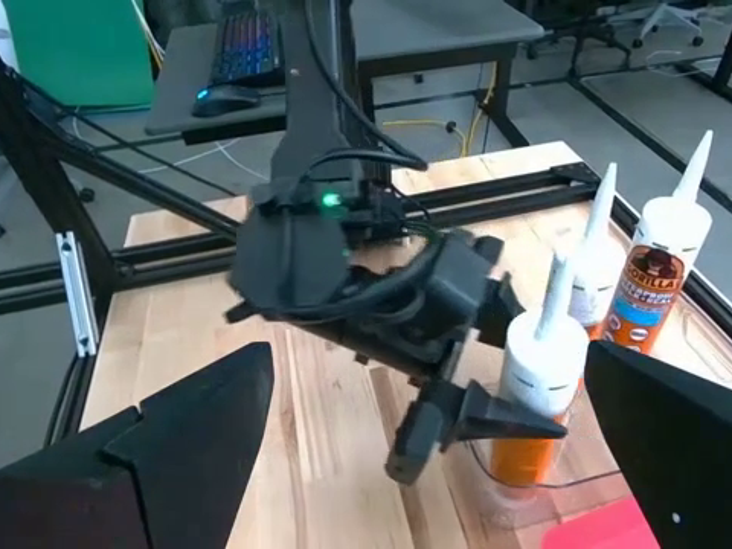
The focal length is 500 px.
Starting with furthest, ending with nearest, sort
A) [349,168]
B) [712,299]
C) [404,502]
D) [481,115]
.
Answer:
[481,115] > [712,299] > [404,502] > [349,168]

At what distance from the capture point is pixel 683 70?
3.111 meters

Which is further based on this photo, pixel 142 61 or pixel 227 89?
pixel 142 61

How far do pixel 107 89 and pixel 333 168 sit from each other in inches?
129.95

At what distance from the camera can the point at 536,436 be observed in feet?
0.991

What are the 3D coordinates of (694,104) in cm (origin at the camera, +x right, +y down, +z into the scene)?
(193.8, -100.3, 277.1)

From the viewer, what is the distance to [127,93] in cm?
308.5

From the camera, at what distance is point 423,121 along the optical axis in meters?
2.851

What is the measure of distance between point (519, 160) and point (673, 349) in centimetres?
42.9

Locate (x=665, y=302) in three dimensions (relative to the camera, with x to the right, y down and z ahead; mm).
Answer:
(256, 24, 404)

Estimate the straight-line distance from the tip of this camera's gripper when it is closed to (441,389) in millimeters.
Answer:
188

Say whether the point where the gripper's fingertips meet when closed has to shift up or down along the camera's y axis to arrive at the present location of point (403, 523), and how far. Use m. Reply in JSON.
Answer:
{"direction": "down", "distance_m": 0.202}

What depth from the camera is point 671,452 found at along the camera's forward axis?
76 mm

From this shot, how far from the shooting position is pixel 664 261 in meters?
0.376

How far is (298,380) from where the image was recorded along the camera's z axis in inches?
21.90

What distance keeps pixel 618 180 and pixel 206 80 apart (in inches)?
77.62

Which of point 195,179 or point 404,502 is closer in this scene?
point 404,502

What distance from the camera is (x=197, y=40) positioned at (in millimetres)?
1232

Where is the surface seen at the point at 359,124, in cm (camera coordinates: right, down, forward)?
(-0.5, -11.2, 36.5)

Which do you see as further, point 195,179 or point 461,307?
point 195,179

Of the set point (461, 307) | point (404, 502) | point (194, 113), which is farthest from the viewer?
point (194, 113)

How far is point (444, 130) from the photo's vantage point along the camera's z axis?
2762 millimetres

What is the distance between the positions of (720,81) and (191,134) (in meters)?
3.264

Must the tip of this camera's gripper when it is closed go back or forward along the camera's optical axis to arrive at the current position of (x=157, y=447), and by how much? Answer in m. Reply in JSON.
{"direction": "back", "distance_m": 0.045}

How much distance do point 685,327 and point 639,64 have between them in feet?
11.153

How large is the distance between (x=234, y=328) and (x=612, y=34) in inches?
148.32

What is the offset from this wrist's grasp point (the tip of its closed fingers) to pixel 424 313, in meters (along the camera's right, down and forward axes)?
(0.018, 0.004, 0.172)
